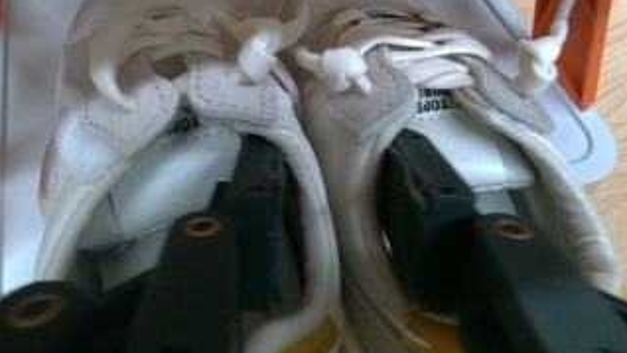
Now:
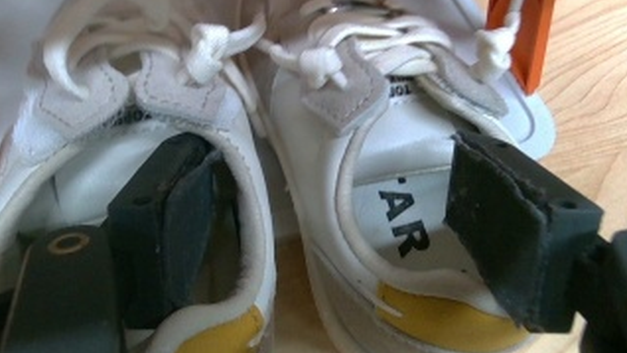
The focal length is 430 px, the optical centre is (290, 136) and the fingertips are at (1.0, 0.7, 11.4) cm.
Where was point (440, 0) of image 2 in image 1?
[481, 14]
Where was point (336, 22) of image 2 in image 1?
[368, 33]
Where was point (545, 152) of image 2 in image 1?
[607, 172]
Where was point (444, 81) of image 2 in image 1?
[481, 95]
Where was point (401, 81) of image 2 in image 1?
[437, 96]
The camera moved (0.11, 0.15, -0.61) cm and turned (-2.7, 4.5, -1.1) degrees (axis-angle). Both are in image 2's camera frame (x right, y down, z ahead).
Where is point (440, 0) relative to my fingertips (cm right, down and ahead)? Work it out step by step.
Same point in image 1: (481, 14)
Lens distortion: small
With the camera's turn undone = (481, 14) rotated by (2.7, -4.5, 1.1) degrees = (447, -1)
Parallax in x = 447 - 440 = 7 px, too small to triangulate
Depth ≈ 22.1 cm
Right of the camera = (x - centre x) · depth / focal length = (440 - 290) · 22.1 / 430 = 7.7 cm
Down from the camera = (y - centre y) · depth / focal length = (0 - 136) · 22.1 / 430 = -7.0 cm
Offset = (right, down, depth) - fingertips = (7.7, -7.0, 22.1) - (1.0, 0.7, 11.4) = (6.7, -7.7, 10.7) cm
Between the fingers? no
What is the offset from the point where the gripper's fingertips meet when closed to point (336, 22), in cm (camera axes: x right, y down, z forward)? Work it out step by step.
Same point in image 1: (368, 33)
Lens distortion: small
With the camera's turn undone = (368, 33) rotated by (2.7, -4.5, 1.1) degrees = (336, 14)
Parallax in y = 14 - 22 = -8 px, too small to triangulate
Depth ≈ 12.8 cm
Right of the camera = (x - centre x) · depth / focal length = (336 - 290) · 12.8 / 430 = 1.4 cm
Down from the camera = (y - centre y) · depth / focal length = (22 - 136) · 12.8 / 430 = -3.4 cm
Offset = (right, down, depth) - fingertips = (1.4, -3.4, 12.8) - (1.0, 0.7, 11.4) = (0.4, -4.1, 1.4) cm
Between the fingers? no
